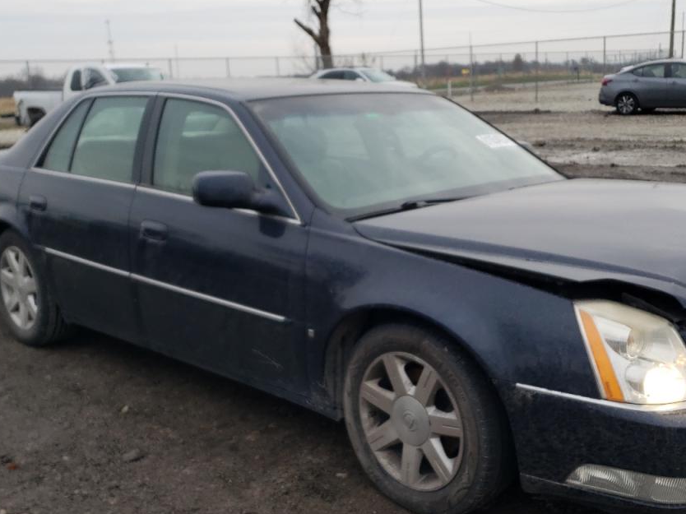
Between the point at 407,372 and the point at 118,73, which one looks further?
the point at 118,73

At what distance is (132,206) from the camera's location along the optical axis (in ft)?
14.9

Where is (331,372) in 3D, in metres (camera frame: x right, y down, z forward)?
(-0.04, 0.46, 3.63)

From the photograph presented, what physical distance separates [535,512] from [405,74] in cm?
3967

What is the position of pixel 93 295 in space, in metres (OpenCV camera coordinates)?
(-1.31, 0.21, 4.87)

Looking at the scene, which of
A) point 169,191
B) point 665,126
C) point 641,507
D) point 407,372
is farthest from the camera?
point 665,126

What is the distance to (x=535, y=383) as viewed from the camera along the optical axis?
2.87 m

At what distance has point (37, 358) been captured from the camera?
542 centimetres

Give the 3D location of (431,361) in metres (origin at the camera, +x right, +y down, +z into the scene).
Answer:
(0.31, 0.36, 3.14)

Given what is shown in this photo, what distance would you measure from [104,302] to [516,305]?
8.47ft

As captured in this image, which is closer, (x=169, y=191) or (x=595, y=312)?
(x=595, y=312)

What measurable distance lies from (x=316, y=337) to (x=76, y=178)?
6.84 feet

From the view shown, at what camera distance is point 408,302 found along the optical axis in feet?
10.5

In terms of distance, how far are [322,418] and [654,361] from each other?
6.53 ft

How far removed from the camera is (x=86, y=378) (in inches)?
199

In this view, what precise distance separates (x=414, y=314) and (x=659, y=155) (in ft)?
37.9

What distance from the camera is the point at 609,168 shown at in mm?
12251

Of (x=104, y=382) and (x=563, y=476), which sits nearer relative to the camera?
(x=563, y=476)

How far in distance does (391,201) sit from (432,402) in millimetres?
967

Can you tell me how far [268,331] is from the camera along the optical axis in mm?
3823

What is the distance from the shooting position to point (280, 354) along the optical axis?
12.5 ft

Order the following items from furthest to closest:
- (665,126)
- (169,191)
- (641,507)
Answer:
(665,126), (169,191), (641,507)

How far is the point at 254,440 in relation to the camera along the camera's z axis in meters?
4.13
